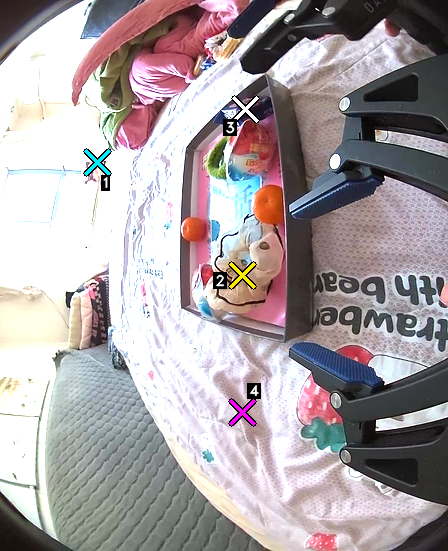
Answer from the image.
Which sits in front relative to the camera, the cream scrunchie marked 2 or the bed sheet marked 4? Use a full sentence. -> The nearer to the camera, of the cream scrunchie marked 2 and the bed sheet marked 4, is the cream scrunchie.
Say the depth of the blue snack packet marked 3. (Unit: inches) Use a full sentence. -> The camera is separated from the blue snack packet marked 3 by 7.0 inches.
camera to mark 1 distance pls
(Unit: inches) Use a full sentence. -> The z-distance from the camera to mark 1 is 86.3 inches.
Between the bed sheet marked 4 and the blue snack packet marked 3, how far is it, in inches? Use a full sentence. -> The 3D distance between the blue snack packet marked 3 and the bed sheet marked 4 comes to 14.9 inches.
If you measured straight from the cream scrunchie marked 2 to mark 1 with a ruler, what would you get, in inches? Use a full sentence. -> From the cream scrunchie marked 2 to mark 1 it is 127.5 inches.
